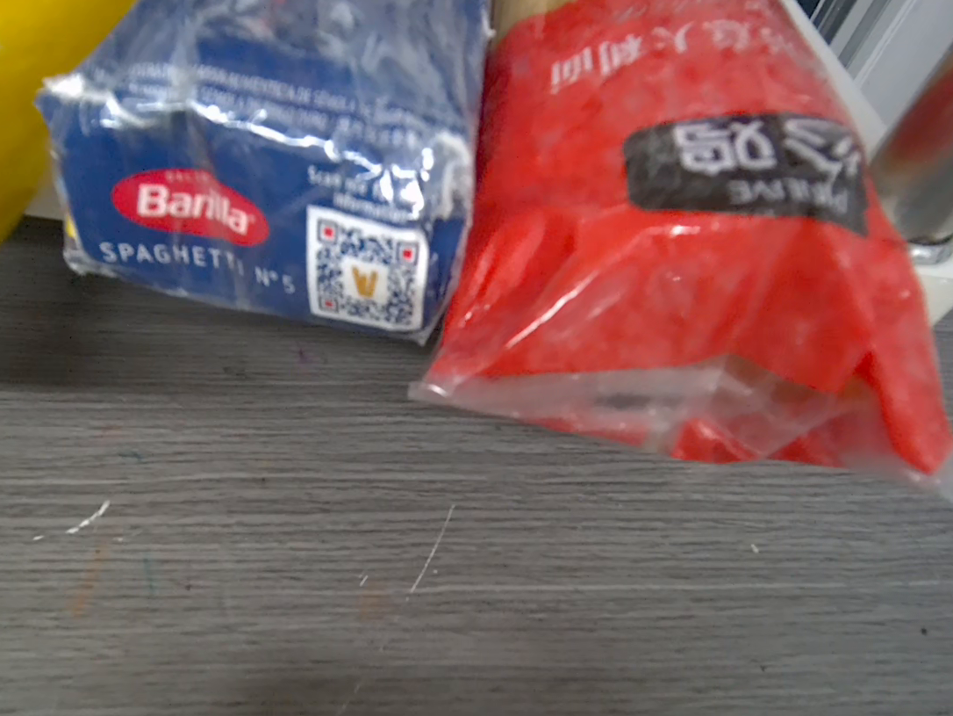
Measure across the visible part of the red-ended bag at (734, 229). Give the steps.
Actual span: about 8.5 cm
Opposite edges: (683, 458), (784, 8)
Span in the image = sqrt((784 - 683)^2 + (458 - 8)^2) = 461 px
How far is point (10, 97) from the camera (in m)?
0.112
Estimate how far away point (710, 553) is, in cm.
16.8
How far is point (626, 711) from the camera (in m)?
0.143
